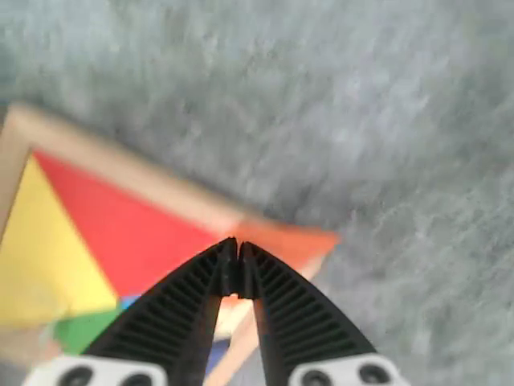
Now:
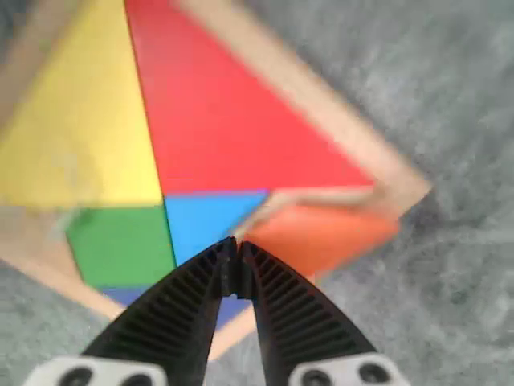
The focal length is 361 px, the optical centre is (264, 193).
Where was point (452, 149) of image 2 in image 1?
[339, 220]
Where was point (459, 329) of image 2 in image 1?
[406, 357]
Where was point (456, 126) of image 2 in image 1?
[335, 203]
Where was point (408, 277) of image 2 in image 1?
hidden
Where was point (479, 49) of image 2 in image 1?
[332, 144]
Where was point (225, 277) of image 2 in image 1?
on the gripper
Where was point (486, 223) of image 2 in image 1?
[392, 269]
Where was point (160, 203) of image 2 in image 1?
[116, 305]
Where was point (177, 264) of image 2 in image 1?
hidden
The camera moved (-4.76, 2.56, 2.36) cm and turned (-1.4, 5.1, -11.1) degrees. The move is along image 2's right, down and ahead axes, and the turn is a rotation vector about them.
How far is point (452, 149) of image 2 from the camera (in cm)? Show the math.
Match in image 1: (339, 220)
Lens distortion: small
Corrected for the turn = (339, 220) rotated by (1.4, -5.1, 11.1) degrees = (300, 222)
Disparity in x = 300 - 452 = -152 px
Pixels from centre = 300 - 264 = 36 px
Depth = (focal length * move right - pixels from centre * move ahead) / disparity = (361 * (-4.76) - 36 * 2.36) / (-152) = (-1718.36 - 84.96) / (-152) = -1803.32 / (-152) = 11.9 cm
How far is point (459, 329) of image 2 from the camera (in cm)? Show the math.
Match in image 1: (406, 357)
Lens distortion: small
Corrected for the turn = (406, 357) rotated by (1.4, -5.1, 11.1) degrees = (337, 363)
Disparity in x = 337 - 459 = -122 px
Pixels from centre = 337 - 264 = 73 px
Depth = (focal length * move right - pixels from centre * move ahead) / disparity = (361 * (-4.76) - 73 * 2.36) / (-122) = (-1718.36 - 172.28) / (-122) = -1890.64 / (-122) = 15.5 cm
